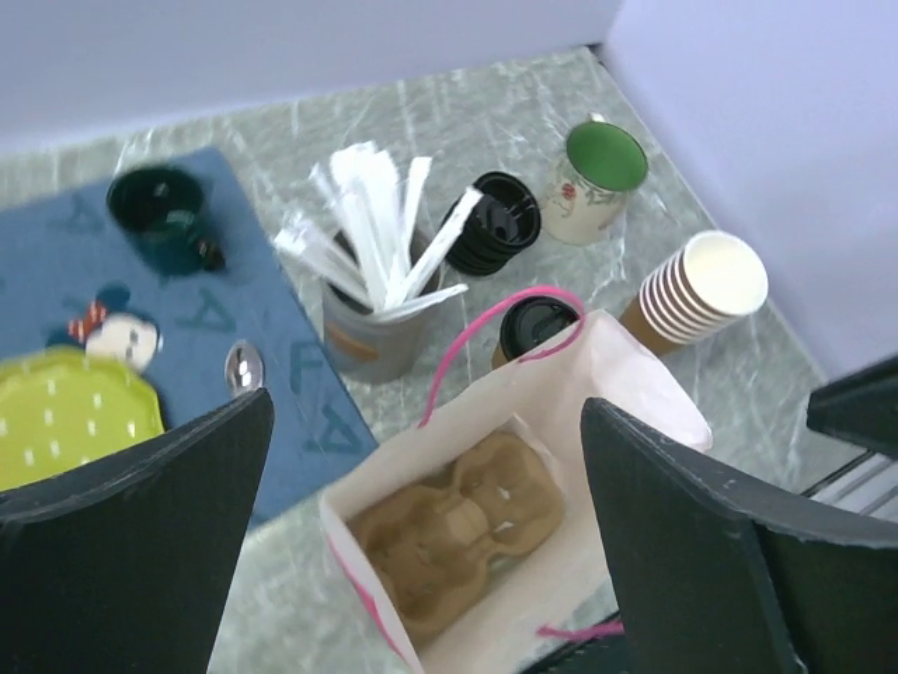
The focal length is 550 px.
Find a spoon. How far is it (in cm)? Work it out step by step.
Location: (244, 368)
Endpoints: (225, 373), (261, 361)
Size in pixels = √((261 - 225)² + (373 - 361)²) = 38 px
Real size ≈ 3.7 cm
Depth = focal length × real size / size in pixels = 550 × 3.7 / 38 = 53.6 cm
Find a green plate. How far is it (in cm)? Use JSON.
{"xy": [73, 407], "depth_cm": 50.7}
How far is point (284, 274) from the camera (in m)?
0.609
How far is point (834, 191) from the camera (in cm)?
64.9
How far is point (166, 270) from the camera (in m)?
0.567
